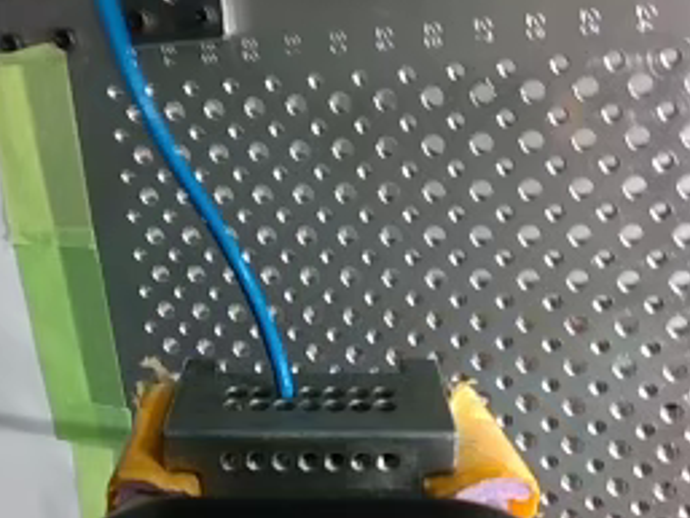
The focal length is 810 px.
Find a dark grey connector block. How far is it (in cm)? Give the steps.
Position in the image: (310, 417)
Edges: (165, 428), (452, 428)
Size in pixels = 452 - 165 = 287 px
True size ~ 4.2 cm
Depth = focal length * true size / size in pixels = 810 * 4.2 / 287 = 11.9 cm
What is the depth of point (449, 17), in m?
0.325
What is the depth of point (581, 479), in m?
0.380
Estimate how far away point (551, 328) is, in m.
0.357
